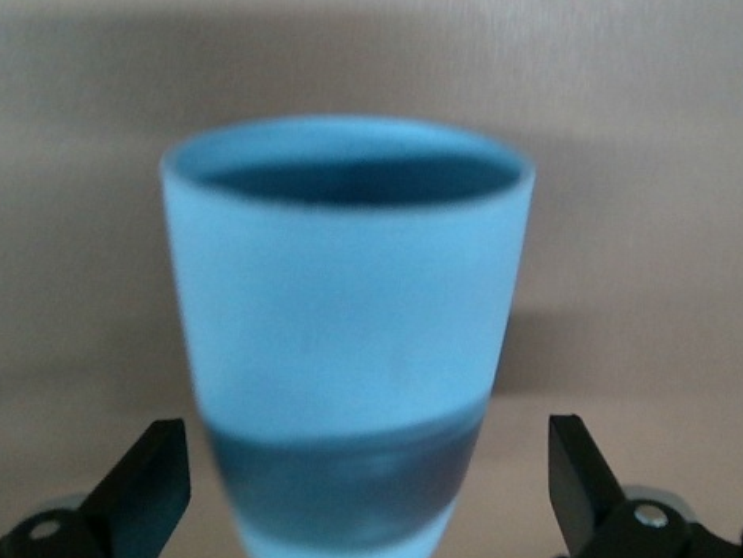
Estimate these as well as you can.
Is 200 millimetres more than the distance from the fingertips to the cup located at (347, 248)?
Yes
